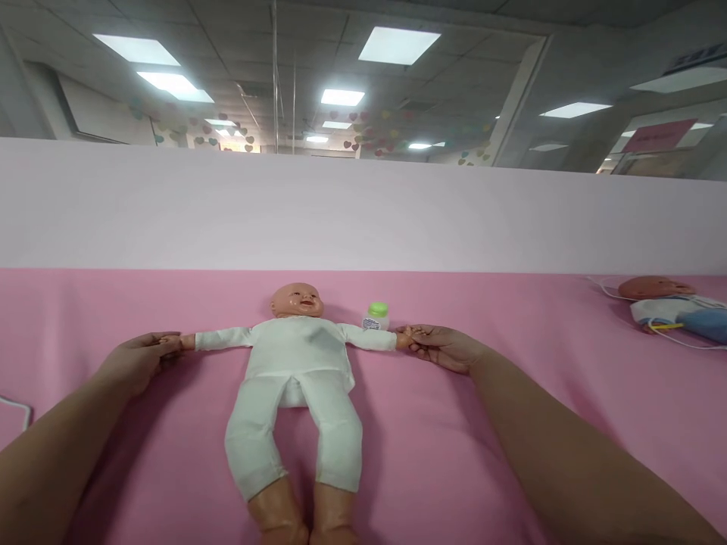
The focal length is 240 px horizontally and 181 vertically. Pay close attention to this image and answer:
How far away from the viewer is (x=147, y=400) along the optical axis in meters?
0.307

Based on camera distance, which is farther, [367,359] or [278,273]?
[278,273]

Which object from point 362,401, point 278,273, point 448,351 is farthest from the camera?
point 278,273

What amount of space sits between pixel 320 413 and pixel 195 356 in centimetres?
26.9

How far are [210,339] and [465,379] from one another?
1.518 ft

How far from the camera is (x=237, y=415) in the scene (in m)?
0.285

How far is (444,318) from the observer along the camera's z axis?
2.185 ft

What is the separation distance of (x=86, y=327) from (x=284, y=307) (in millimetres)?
465

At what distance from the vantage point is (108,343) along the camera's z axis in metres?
0.407

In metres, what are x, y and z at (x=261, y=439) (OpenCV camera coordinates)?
(-0.118, 0.255, 0.262)

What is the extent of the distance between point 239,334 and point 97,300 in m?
0.457

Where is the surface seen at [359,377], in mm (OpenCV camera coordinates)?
(-12, 243, 430)

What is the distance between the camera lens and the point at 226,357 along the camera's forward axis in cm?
41.1

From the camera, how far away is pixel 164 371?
349mm

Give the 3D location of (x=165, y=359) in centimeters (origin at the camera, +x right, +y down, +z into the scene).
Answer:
(-34.5, 20.2, 36.4)

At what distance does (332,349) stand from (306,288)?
177 millimetres

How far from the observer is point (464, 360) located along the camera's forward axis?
0.449 metres

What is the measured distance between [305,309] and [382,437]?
27.5cm

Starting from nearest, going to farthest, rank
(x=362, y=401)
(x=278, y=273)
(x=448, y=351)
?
1. (x=362, y=401)
2. (x=448, y=351)
3. (x=278, y=273)

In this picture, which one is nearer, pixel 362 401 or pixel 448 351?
pixel 362 401

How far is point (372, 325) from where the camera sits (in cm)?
53.0

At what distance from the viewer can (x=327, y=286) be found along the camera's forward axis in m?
0.730
